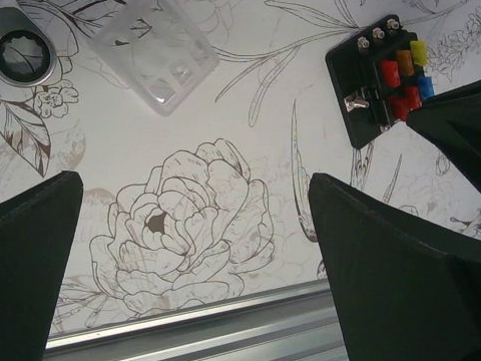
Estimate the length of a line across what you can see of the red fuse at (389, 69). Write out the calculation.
Real span ≈ 1.9 cm
Edge pixels: (388, 60), (393, 86)
Span in the image = sqrt((393 - 388)^2 + (86 - 60)^2) = 26 px
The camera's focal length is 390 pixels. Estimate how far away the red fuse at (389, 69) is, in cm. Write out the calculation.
Distance from the camera = focal length * real span / span in the image = 390 * 1.9 / 26 = 28.5 cm
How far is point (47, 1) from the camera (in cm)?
20.7
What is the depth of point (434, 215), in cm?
38.4
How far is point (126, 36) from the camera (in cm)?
22.8
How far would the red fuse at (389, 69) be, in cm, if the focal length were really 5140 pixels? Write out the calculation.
Distance from the camera = focal length * real span / span in the image = 5140 * 1.9 / 26 = 375.6 cm
